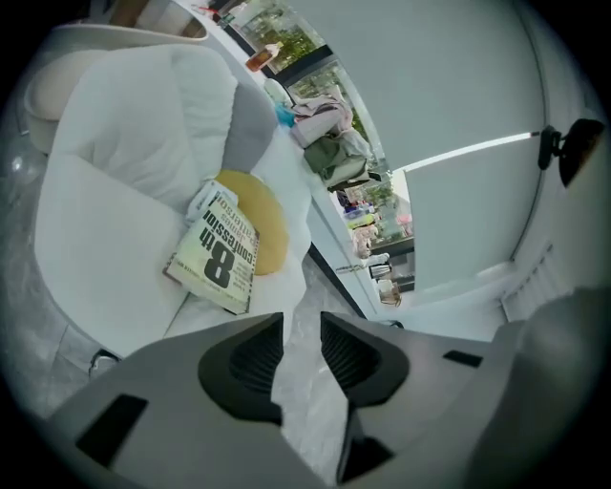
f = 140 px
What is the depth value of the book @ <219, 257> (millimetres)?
246 mm.
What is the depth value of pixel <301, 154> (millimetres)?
636 mm.
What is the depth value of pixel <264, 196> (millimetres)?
549 mm.
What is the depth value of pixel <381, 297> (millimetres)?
1724 mm.
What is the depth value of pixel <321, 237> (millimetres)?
1041 mm.
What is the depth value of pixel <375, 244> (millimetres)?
1486 mm.
